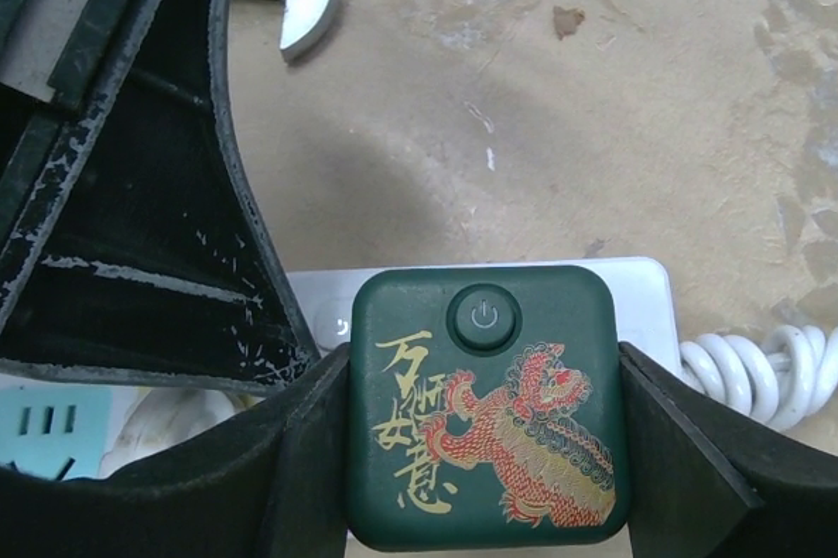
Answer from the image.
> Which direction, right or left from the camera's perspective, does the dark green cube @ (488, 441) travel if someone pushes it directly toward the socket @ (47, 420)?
left
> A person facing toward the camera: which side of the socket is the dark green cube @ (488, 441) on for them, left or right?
left
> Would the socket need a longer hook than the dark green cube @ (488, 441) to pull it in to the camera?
yes
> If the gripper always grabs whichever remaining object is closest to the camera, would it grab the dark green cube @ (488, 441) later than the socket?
no
